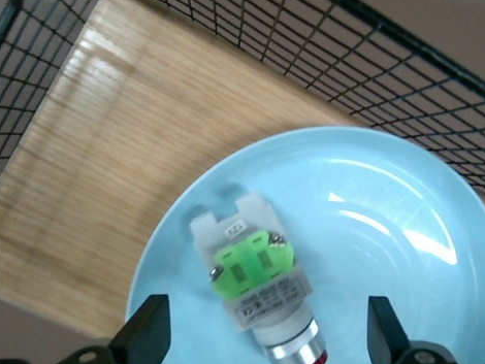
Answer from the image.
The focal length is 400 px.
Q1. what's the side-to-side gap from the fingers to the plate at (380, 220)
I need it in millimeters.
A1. 54 mm right.

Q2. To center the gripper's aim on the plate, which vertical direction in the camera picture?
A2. Up.

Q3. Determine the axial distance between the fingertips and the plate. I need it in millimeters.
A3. 41 mm.

